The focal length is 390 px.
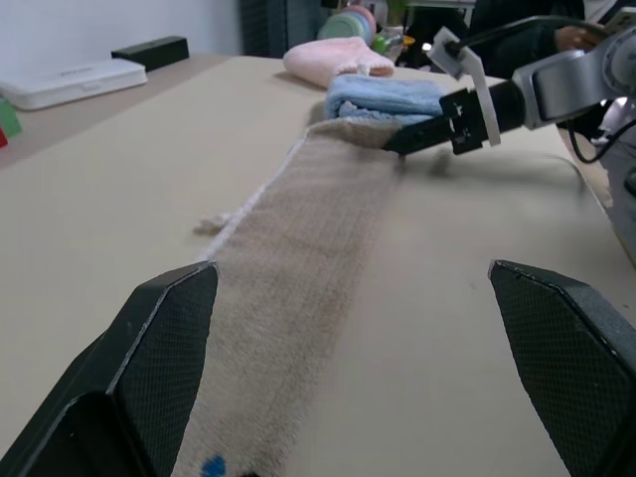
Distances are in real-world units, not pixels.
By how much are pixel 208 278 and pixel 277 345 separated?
12.9 cm

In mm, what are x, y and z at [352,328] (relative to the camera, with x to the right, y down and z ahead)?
(19, 51, 228)

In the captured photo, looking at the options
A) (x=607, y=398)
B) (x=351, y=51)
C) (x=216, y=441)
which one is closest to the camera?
(x=607, y=398)

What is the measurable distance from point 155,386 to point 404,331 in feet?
0.595

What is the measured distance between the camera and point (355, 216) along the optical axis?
0.325 metres

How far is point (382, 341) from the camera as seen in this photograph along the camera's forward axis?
0.221 m

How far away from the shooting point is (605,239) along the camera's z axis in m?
0.309

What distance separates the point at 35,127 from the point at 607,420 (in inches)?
24.82

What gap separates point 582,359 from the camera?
6.6 cm

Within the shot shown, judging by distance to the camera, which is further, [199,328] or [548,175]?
[548,175]

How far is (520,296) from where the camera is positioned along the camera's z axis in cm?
8.8

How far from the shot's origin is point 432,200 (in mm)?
350

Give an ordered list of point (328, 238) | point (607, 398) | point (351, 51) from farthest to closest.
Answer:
point (351, 51) → point (328, 238) → point (607, 398)

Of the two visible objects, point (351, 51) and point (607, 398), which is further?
point (351, 51)

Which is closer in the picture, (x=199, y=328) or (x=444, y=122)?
(x=199, y=328)

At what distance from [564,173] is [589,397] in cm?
40.8

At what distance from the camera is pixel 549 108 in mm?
354

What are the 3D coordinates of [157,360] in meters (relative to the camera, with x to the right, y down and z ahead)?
(-0.028, 0.021, 0.067)

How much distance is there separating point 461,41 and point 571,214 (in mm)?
185

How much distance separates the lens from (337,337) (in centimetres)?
22.3

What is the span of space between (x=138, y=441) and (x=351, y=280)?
207 mm

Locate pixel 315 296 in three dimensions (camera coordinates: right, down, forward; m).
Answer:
(-0.002, 0.035, 0.247)

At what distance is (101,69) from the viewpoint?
62.6 centimetres
